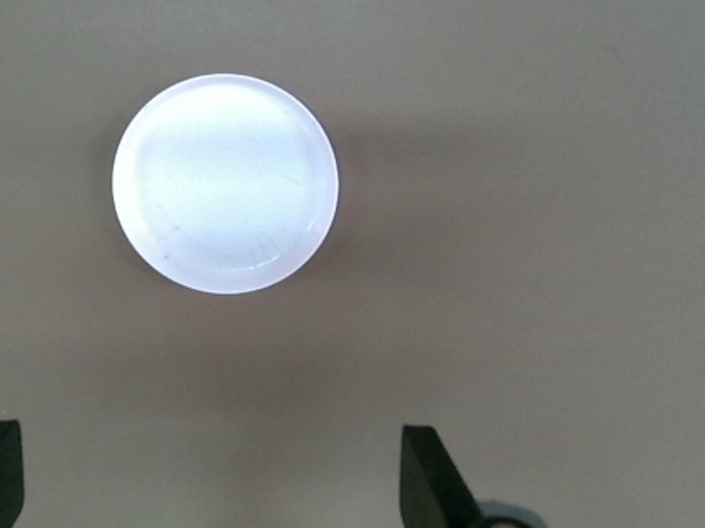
Prompt: How far forward of the tool tip is the plate at (224, 181), along the tool axis in centimeters? Tell me briefly.
Response: 38.7 centimetres from the fingertips.

